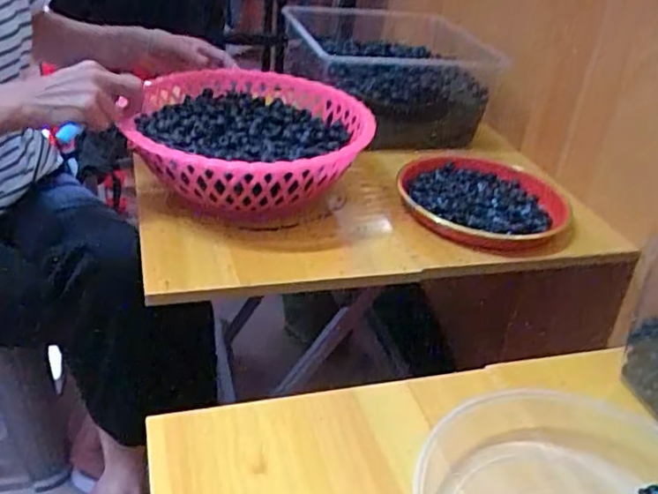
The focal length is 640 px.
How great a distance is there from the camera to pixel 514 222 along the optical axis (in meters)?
0.798

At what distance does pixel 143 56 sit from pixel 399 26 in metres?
0.558

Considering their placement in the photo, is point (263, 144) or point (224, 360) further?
point (224, 360)

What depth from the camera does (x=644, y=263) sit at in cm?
88.5

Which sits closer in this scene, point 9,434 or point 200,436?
point 200,436

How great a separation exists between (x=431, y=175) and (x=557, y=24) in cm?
26.8

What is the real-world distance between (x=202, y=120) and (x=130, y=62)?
225mm

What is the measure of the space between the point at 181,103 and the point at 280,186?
0.240m

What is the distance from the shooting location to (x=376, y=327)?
1028 mm

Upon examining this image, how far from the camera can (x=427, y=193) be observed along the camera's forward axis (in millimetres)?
840

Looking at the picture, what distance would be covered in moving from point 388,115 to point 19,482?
807 millimetres

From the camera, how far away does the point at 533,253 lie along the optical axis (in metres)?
0.762

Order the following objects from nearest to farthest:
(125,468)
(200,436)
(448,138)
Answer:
(200,436) → (125,468) → (448,138)

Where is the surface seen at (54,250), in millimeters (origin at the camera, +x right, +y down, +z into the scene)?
(-313, 5, 727)

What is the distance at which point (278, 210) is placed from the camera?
73.6cm

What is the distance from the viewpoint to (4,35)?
80.6 centimetres

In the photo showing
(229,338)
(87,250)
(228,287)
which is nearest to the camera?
(228,287)

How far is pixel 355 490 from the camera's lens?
1.453 ft

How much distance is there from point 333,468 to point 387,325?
58.1cm

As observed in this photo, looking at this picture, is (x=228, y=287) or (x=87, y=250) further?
(x=87, y=250)

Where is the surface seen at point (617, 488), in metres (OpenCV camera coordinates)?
(0.214, 0.179, 0.473)

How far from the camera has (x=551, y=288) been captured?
96.5 cm

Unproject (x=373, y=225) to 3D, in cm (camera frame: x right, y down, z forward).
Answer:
(5.5, -2.7, 79.4)
